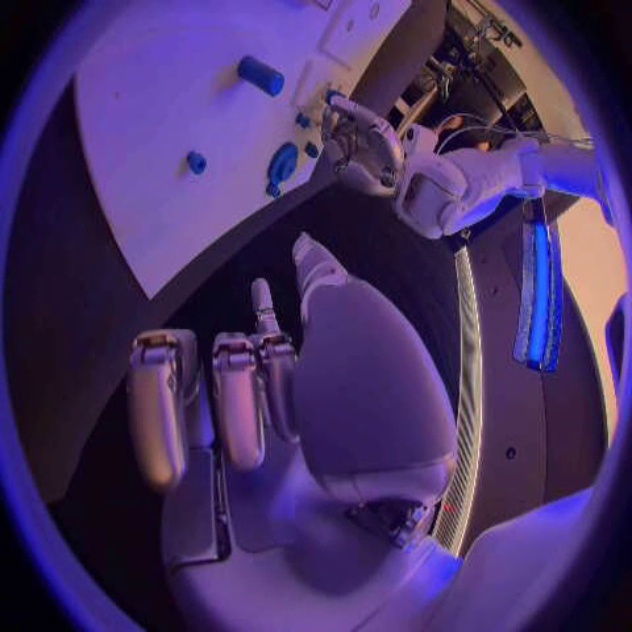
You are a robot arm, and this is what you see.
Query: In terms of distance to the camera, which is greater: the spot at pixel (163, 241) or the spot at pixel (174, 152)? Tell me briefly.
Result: That would be the spot at pixel (163, 241).
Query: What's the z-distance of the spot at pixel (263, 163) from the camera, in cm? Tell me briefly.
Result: About 21 centimeters.
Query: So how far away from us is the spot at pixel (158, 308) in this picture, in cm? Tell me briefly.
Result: It's about 21 centimeters away.
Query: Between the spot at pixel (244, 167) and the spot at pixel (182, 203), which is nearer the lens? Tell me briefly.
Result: the spot at pixel (182, 203)
